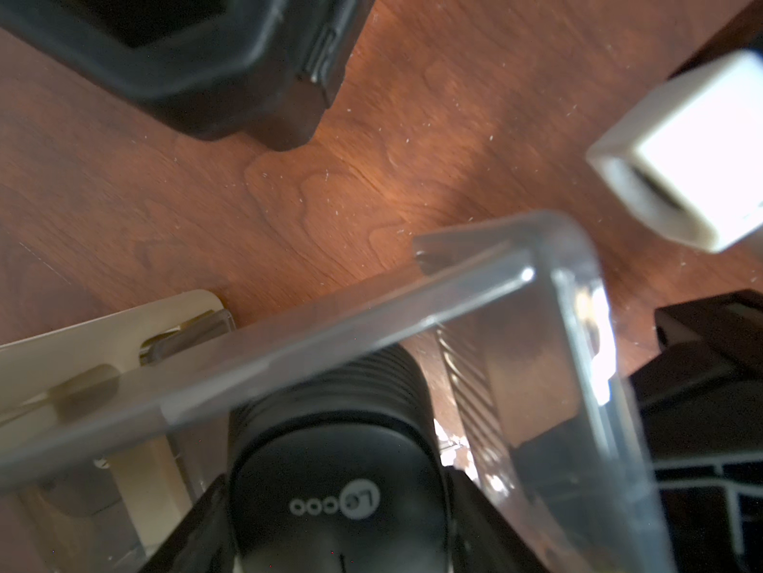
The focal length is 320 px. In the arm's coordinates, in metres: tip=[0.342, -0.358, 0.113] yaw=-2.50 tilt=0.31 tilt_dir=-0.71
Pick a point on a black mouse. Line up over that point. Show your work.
Black mouse: pixel (333, 531)
Going straight down, the gripper lands at: (343, 482)
Gap right in the picture ≈ -0.001 m
Gap up in the picture ≈ -0.002 m
Picture right, in the arm's axes = (cos(yaw), sin(yaw)) = (cos(-2.50), sin(-2.50)) = (-0.801, -0.598)
Picture up, in the arm's axes = (-sin(yaw), cos(yaw)) = (0.598, -0.801)
Move = gap right × picture right + gap up × picture up = -0.001 × (-0.801, -0.598) + (-0.002) × (0.598, -0.801) = (0.000, 0.002) m
Target = tip + move = (0.342, -0.358) + (0.000, 0.002) = (0.342, -0.356) m
Length of the move = √(0.000² + 0.002²) = 0.002 m
Lined up to begin with (within 0.02 m)? 0.002 < 0.02, so yes
